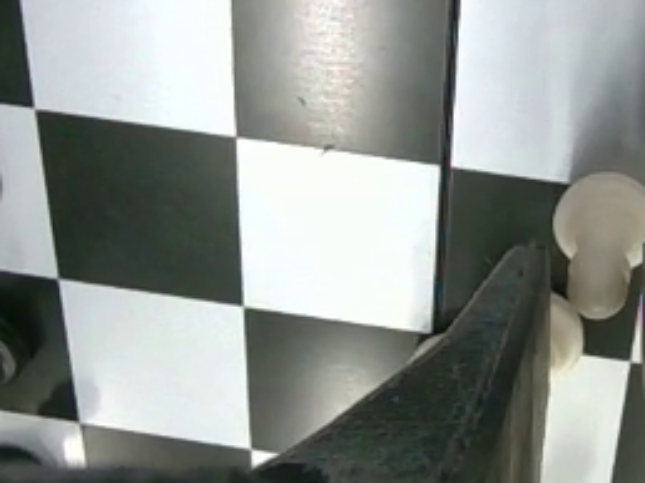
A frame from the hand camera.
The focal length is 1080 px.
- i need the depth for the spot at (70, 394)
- 21.0 centimetres
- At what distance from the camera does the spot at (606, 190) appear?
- 15.2 centimetres
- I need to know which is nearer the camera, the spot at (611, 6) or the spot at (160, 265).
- the spot at (611, 6)
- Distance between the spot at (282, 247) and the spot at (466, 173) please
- 3.4 centimetres
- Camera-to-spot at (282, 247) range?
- 18.0 centimetres
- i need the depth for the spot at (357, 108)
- 16.2 centimetres
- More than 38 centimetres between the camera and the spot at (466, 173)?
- no
